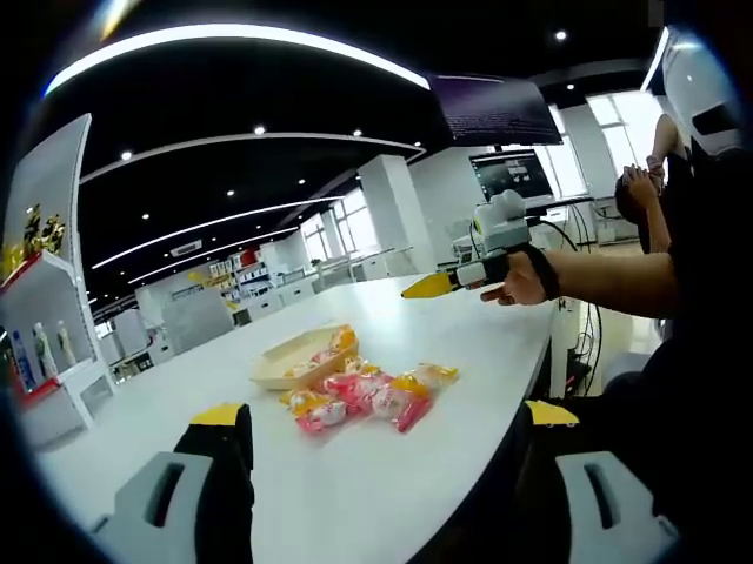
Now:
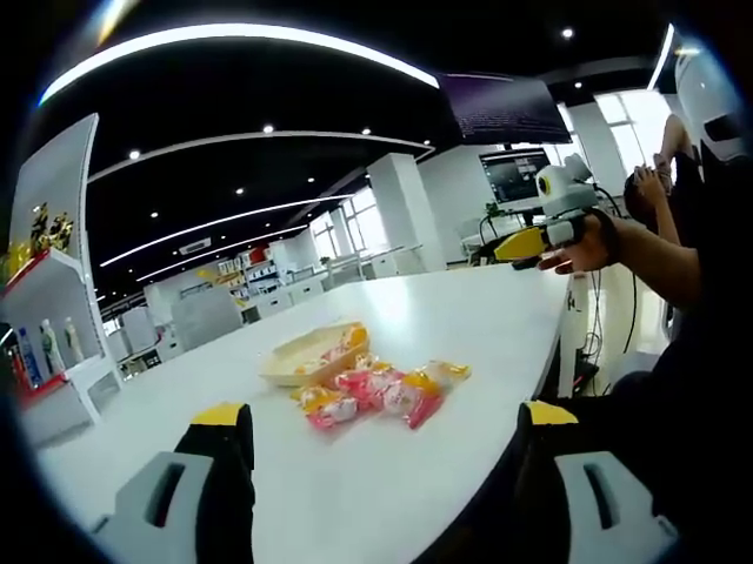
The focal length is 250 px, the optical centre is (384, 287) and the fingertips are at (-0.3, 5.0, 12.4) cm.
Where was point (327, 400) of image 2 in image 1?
[316, 404]
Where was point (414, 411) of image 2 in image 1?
[403, 415]
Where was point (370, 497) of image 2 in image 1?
[359, 500]
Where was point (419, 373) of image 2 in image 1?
[407, 376]
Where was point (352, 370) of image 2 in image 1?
[341, 373]
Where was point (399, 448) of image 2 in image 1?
[389, 450]
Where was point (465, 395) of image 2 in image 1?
[454, 398]
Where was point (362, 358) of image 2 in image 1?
[351, 362]
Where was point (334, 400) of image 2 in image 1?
[323, 403]
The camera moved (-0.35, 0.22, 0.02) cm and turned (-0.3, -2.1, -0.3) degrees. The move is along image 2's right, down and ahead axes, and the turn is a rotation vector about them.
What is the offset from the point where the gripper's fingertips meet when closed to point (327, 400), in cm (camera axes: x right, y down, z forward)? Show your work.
Match in image 1: (316, 404)
Lens distortion: small
With the camera's turn undone = (316, 404) rotated by (0.3, 2.1, 0.3) degrees = (325, 401)
Disparity in x = 325 − 327 = -2 px, too small to triangulate
Depth ≈ 26.1 cm
Right of the camera ≈ -6.6 cm
Down from the camera ≈ 13.1 cm
Offset = (right, down, depth) − fingertips = (-6.6, 13.1, 26.1) − (-0.3, 5.0, 12.4) = (-6.3, 8.1, 13.7) cm
If I closed now, would that point be between the fingertips? no
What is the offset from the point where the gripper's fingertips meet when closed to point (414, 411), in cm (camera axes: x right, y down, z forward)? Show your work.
Match in image 1: (403, 415)
Lens distortion: small
With the camera's turn undone = (403, 415) rotated by (0.3, 2.1, 0.3) degrees = (412, 414)
Disparity in y = 414 − 411 = 3 px, too small to triangulate
Depth ≈ 21.6 cm
Right of the camera ≈ 2.8 cm
Down from the camera ≈ 11.9 cm
Offset = (right, down, depth) − fingertips = (2.8, 11.9, 21.6) − (-0.3, 5.0, 12.4) = (3.1, 6.9, 9.2) cm
If I closed now, would that point be between the fingertips? no
